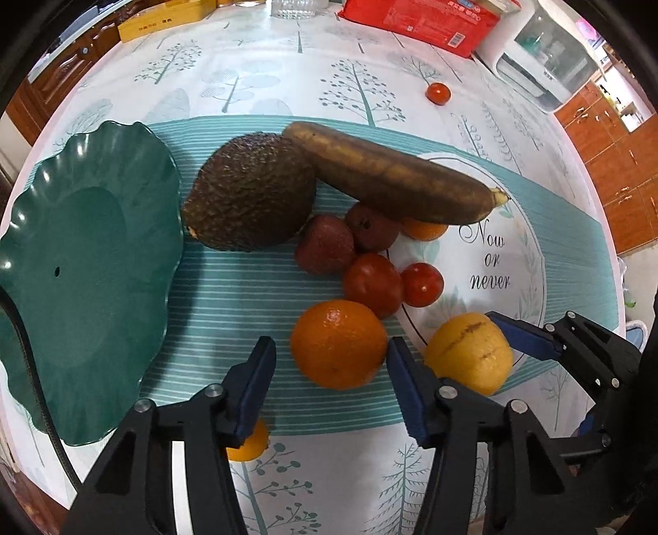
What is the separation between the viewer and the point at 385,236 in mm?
137

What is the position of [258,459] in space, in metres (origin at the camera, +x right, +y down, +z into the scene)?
(-0.041, 0.106, 0.117)

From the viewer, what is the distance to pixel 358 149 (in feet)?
0.368

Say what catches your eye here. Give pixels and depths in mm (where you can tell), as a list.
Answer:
- green scalloped plate [82,264]
- brown banana [395,175]: 105 mm
- avocado [251,191]: 98 mm
- small orange fruit [249,447]
- lone cherry tomato [438,94]: 207 mm

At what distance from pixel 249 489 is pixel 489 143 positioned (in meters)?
0.398

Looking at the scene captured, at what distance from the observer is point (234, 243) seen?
0.112m

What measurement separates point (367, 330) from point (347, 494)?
0.385 ft

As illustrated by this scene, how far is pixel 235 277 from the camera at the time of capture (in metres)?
0.140

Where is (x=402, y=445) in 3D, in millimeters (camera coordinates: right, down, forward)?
(49, 108, 134)

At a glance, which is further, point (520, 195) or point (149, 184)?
point (520, 195)

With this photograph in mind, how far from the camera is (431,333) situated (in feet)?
0.509

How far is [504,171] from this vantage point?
0.718 feet

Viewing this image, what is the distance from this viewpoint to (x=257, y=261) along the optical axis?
144 mm

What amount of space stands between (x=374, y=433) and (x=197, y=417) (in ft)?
0.370

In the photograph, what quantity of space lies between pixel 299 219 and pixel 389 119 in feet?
0.522

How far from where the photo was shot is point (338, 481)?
12.1cm

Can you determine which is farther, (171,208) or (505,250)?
(505,250)

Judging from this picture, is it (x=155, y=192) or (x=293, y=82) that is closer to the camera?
(x=155, y=192)
